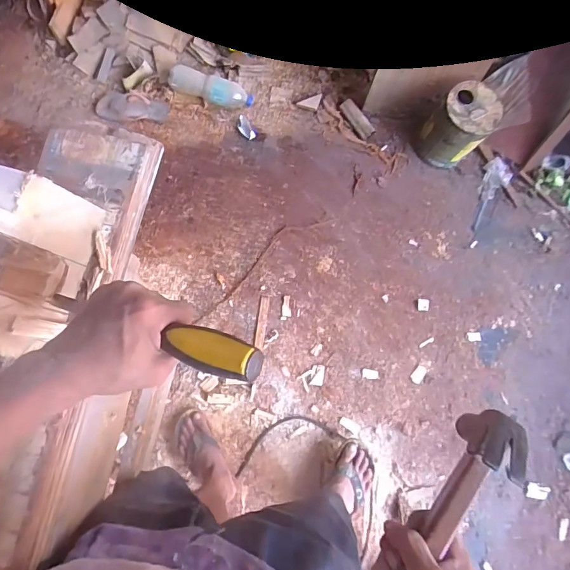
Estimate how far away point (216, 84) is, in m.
1.359
